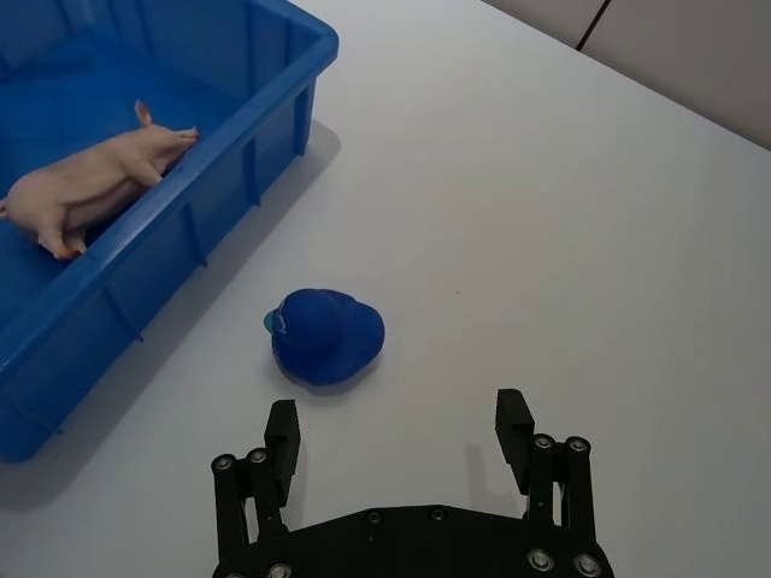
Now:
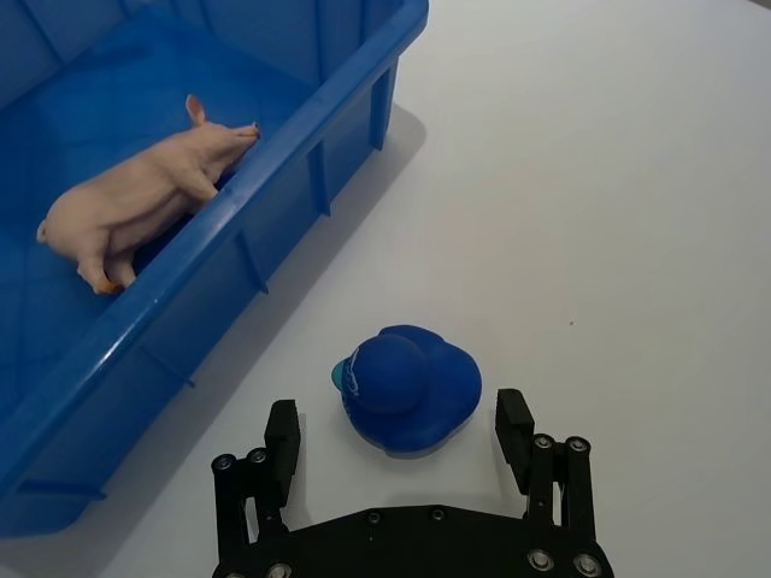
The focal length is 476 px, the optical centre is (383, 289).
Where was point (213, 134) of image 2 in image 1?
[159, 134]
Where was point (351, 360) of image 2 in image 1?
[279, 308]
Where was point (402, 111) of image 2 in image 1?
[320, 125]
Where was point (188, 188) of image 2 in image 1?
[138, 176]
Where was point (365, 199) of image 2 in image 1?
[289, 194]
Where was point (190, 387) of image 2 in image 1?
[140, 342]
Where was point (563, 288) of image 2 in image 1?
[450, 265]
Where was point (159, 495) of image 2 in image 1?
[112, 431]
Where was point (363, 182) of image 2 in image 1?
[287, 181]
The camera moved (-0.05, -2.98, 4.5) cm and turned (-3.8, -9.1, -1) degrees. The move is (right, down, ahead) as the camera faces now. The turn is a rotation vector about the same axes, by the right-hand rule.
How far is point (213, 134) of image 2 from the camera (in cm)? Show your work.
Same point in image 1: (159, 134)
Lens distortion: small
Without the rotation = (159, 134) rotated by (3.8, 9.1, 1) degrees = (244, 105)
Shift in x = 244 - 213 = 31 px
Pixels from centre = 244 - 383 = -139 px
Depth = (focal length * move right - pixels from centre * move ahead) / shift = (476 * (-0.05) - (-139) * 4.5) / 31 = (-23.8 - (-625.5)) / 31 = 601.7 / 31 = 19.4 cm
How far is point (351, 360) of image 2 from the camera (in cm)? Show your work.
Same point in image 1: (279, 308)
Lens distortion: small
Without the rotation = (279, 308) rotated by (3.8, 9.1, 1) degrees = (356, 275)
Shift in y = 275 - 360 = -85 px
Pixels from centre = 275 - 289 = -14 px
Depth = (focal length * move down - pixels from centre * move ahead) / shift = (476 * (-2.98) - (-14) * 4.5) / (-85) = (-1418.48 - (-63)) / (-85) = -1355.48 / (-85) = 15.9 cm
